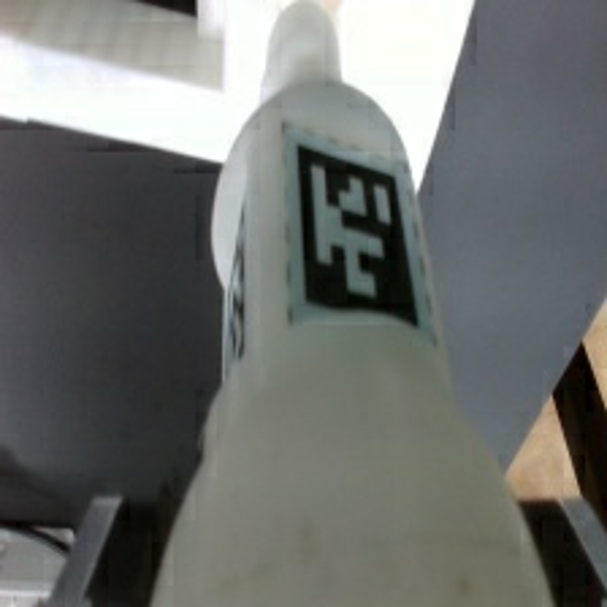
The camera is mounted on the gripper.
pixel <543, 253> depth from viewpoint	0.268 meters
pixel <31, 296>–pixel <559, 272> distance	0.331 meters
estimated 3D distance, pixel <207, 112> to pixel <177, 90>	0.013 meters
